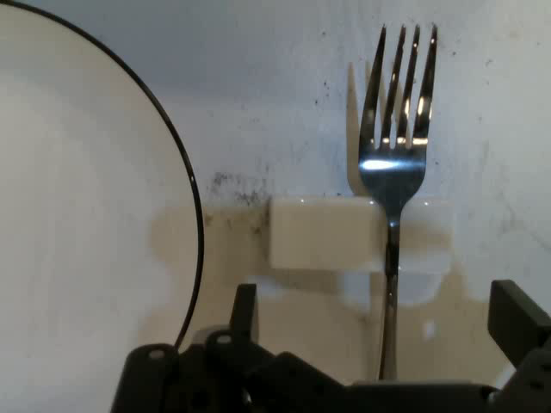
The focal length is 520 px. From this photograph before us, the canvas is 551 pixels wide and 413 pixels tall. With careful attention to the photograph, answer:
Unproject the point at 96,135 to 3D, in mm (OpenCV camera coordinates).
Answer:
(-77, -30, 226)

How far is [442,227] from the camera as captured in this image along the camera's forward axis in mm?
215

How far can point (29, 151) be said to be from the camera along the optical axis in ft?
0.744

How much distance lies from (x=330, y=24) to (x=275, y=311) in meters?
0.127

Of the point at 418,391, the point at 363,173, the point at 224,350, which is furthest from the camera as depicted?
the point at 363,173

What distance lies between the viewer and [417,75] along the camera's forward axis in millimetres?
223

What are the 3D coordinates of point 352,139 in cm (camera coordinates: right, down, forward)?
(3.3, -2.9, 22.6)

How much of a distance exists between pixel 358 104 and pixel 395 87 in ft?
0.056

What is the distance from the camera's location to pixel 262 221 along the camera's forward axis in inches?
9.04

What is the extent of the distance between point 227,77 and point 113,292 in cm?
10.7

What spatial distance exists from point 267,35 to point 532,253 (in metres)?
0.149

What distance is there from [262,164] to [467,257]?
98 mm

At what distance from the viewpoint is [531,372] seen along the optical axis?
109 mm

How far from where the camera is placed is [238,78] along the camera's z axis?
0.227 meters

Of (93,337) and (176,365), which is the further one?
(93,337)

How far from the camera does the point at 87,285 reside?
0.228 m

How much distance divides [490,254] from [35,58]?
0.214 meters

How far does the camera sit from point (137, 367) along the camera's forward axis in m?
0.117

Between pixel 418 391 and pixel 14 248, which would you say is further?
pixel 14 248

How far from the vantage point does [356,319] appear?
230 millimetres

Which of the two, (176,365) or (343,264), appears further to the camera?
(343,264)

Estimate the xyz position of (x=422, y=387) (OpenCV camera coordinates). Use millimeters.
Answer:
(29, 36, 103)

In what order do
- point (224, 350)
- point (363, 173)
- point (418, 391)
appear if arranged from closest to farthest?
point (418, 391)
point (224, 350)
point (363, 173)
